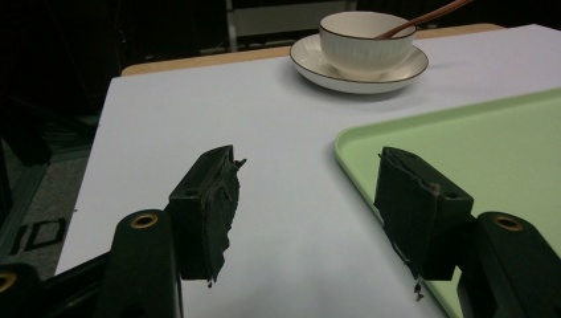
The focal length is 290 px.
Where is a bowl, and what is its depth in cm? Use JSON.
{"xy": [363, 56], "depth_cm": 32.4}
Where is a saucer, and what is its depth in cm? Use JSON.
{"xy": [349, 84], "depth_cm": 32.5}
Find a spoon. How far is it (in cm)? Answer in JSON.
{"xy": [438, 15], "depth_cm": 33.4}
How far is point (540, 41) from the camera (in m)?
0.514
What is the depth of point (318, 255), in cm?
19.3
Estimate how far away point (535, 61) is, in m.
0.445
